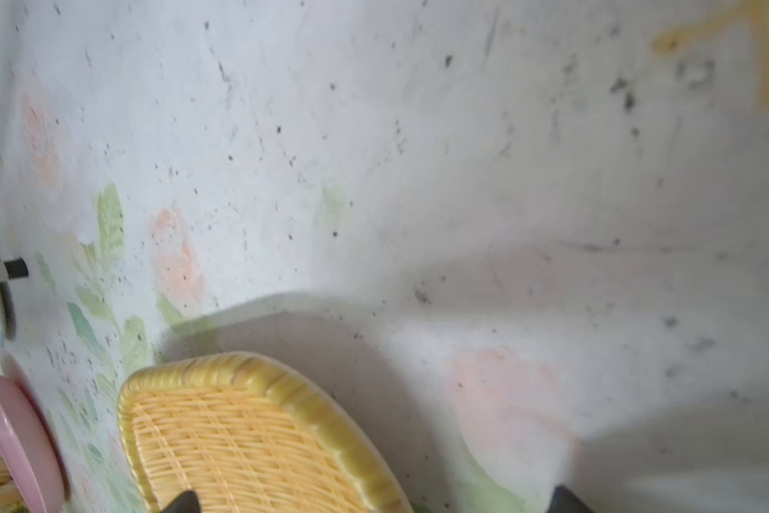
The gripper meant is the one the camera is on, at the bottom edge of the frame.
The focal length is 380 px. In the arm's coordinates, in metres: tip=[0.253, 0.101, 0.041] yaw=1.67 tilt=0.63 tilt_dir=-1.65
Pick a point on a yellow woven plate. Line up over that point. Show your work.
Yellow woven plate: at (230, 427)
Spot straight below the gripper: (436, 431)
Offset right in the image ≈ -0.083 m
Offset up in the image ≈ -0.026 m
Image right, in the arm's axes = (cos(yaw), sin(yaw)) = (cos(1.67), sin(1.67)) = (-0.099, 0.995)
Image up, in the arm's axes = (-sin(yaw), cos(yaw)) = (-0.995, -0.099)
Move = offset right × image right + offset up × image up = -0.083 × (-0.099, 0.995) + (-0.026) × (-0.995, -0.099) = (0.034, -0.080) m
Goal = tip + move = (0.253, 0.101) + (0.034, -0.080) = (0.287, 0.021) m
Distance to move = √(0.034² + (-0.080)²) = 0.087 m
Lined up to begin with (within 0.02 m)? 0.087 ≥ 0.02, so no
